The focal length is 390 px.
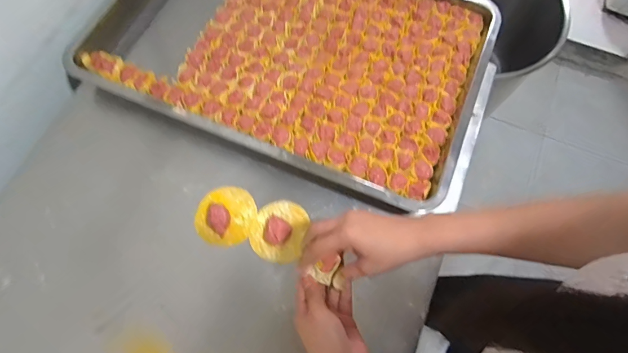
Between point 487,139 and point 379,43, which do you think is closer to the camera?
point 379,43

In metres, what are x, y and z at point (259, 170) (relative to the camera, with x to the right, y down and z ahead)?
(-0.084, -0.009, 0.590)

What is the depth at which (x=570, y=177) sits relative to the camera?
60.66 inches

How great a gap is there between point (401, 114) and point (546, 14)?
0.763 m

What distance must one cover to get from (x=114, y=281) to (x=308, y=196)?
27.7 cm

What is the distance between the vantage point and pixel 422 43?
2.030 ft

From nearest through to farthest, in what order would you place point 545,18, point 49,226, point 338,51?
point 49,226 < point 338,51 < point 545,18

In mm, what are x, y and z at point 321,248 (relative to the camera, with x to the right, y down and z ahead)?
(7, 75, 405)

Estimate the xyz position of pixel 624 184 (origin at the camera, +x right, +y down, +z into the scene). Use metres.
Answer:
(1.160, 0.028, 1.444)

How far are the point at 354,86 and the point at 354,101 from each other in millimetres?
27

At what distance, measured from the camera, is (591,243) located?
0.340m

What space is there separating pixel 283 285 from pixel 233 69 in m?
0.331

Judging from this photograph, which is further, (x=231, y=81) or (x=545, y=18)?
(x=545, y=18)

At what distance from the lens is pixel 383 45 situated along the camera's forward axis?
2.021ft

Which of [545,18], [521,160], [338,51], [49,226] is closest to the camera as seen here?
[49,226]

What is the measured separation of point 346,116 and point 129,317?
0.391 m

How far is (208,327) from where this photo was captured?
1.595 feet

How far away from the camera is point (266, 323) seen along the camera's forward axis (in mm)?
493

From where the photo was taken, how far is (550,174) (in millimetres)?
1578

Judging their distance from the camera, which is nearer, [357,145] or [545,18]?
[357,145]

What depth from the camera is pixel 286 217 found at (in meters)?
0.539

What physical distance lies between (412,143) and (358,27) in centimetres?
21.9

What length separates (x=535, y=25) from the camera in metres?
1.078
